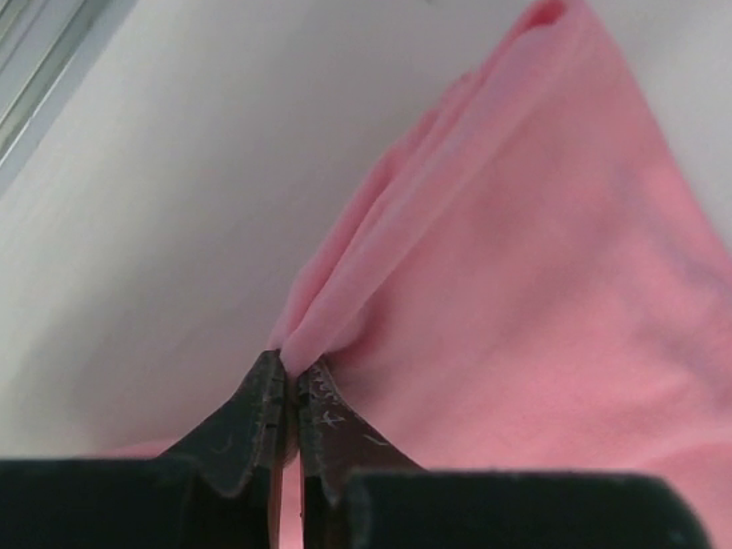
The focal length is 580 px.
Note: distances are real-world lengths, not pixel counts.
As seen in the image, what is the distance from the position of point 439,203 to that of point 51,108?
12.7 cm

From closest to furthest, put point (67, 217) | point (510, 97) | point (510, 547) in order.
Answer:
point (510, 547) < point (510, 97) < point (67, 217)

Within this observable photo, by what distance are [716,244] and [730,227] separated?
1.9 centimetres

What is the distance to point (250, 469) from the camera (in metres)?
0.073

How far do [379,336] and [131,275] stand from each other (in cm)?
8.5

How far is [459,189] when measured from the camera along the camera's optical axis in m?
0.152

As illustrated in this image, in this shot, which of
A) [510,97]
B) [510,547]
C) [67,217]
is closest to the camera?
[510,547]

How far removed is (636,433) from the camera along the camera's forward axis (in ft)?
0.555

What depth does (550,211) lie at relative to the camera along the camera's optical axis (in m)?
0.160

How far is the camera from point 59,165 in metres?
0.176

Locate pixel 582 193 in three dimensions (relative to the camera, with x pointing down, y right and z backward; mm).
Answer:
(-21, 56, -160)

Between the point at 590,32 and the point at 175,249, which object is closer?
the point at 590,32

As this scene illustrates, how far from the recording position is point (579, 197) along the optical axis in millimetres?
160

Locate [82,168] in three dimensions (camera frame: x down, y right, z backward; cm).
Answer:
(-3.4, -9.2, -17.6)

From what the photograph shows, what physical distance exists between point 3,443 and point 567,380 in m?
0.189

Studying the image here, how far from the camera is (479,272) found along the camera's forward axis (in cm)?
16.0

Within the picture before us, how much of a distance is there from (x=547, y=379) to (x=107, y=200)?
0.471ft

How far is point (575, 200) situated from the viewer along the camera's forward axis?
6.30 inches

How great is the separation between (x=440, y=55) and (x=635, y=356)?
0.100m

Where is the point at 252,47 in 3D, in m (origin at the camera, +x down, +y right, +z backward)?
(-0.068, -0.035, -0.171)

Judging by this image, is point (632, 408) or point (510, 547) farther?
point (632, 408)

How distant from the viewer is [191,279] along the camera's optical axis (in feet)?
0.599

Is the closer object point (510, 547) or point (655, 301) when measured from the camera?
point (510, 547)
